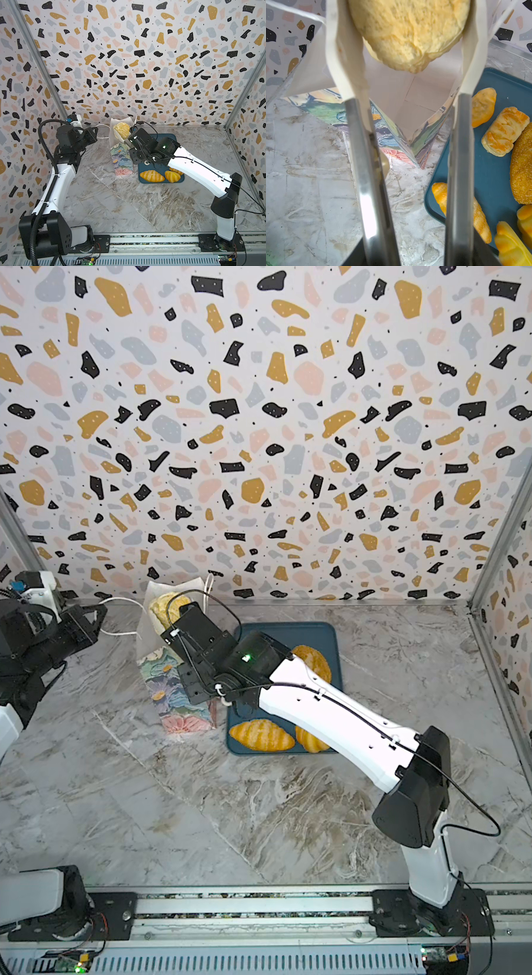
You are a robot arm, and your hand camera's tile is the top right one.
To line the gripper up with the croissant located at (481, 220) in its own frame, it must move 7.3 inches down.
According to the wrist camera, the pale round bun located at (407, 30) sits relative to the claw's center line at 3.8 inches up.
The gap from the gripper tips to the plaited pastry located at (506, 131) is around 11.3 inches.
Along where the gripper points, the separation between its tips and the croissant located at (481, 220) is 4.8 inches.
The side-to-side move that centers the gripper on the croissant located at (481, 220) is 4.7 inches right.
